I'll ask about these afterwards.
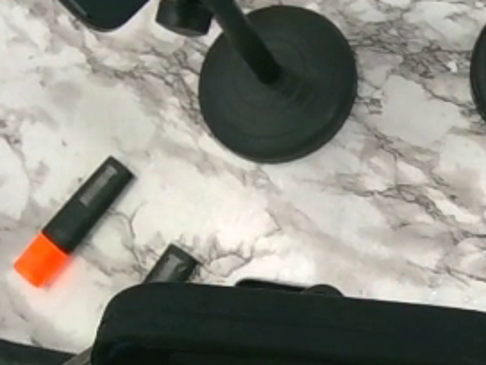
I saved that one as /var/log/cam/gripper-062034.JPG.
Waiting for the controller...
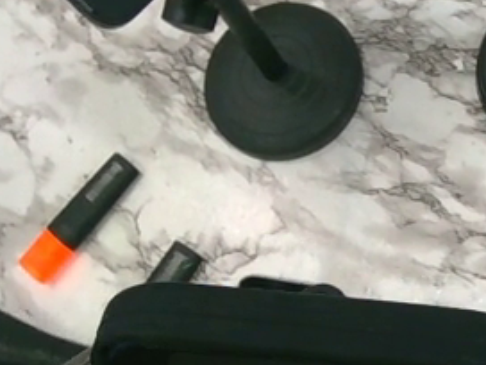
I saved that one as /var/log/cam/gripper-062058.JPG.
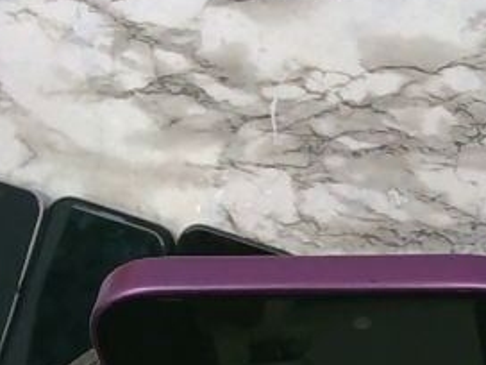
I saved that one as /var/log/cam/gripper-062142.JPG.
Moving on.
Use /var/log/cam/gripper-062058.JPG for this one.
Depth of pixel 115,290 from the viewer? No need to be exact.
From the lens, pixel 115,290 is about 0.50m away.
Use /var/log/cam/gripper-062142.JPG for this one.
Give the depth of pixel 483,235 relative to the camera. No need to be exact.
Measured from the camera, pixel 483,235 is 0.35m away.
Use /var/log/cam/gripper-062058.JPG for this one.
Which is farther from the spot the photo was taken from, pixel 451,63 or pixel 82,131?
Seen from the camera, of pixel 451,63 and pixel 82,131 the further one is pixel 82,131.
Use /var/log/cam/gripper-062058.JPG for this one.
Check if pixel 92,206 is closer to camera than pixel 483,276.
no
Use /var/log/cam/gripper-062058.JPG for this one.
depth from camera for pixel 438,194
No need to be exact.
The camera is separated from pixel 438,194 by 0.44m.
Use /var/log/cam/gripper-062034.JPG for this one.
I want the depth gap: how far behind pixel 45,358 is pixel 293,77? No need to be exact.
Pixel 293,77 sits deeper in the scene than pixel 45,358, by 0.30m.
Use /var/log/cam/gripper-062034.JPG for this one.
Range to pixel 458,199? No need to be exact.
Pixel 458,199 is at a depth of 0.44m.
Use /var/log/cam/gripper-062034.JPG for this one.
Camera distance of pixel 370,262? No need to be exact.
Judging by eye, pixel 370,262 is 0.45m from the camera.
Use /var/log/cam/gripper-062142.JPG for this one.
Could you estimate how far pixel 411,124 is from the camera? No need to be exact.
Along the camera's viewing axis, pixel 411,124 is 0.37m out.
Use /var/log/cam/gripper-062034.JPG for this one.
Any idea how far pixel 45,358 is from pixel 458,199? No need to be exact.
The Euclidean distance from pixel 45,358 to pixel 458,199 measures 0.32m.
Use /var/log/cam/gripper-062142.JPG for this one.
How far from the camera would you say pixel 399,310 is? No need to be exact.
Relative to the camera, pixel 399,310 sits at a depth of 0.10m.
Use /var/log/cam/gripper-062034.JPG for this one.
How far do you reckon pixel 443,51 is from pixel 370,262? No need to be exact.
In the real scene, pixel 443,51 and pixel 370,262 are separated by 0.15m, point to point.
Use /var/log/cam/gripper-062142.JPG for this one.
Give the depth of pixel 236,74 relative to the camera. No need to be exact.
Pixel 236,74 lies at roughly 0.40m from the camera.
